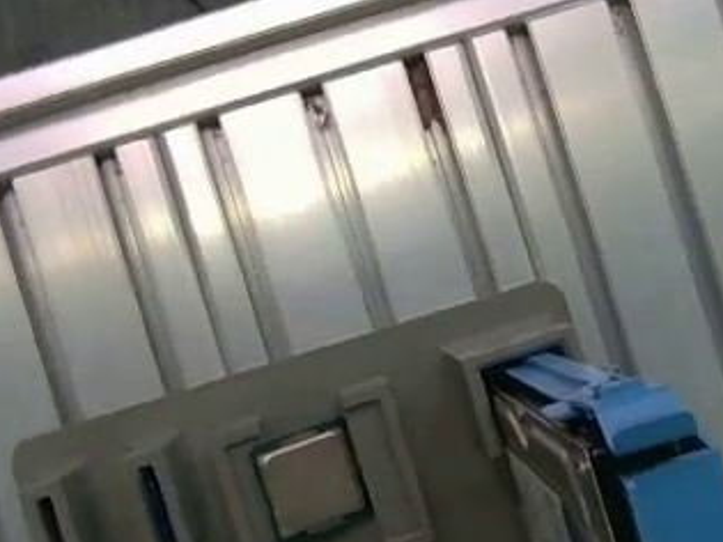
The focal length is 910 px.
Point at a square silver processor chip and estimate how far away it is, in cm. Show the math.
Pixel: (311, 483)
Edges: (297, 438), (327, 529)
Apparent span = sqrt((327 - 297)**2 + (529 - 438)**2) = 96 px
Actual span ~ 3.4 cm
Distance = focal length * actual span / apparent span = 910 * 3.4 / 96 = 32.2 cm
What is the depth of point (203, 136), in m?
0.346
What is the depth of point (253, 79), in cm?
33.8
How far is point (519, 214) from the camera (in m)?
0.341
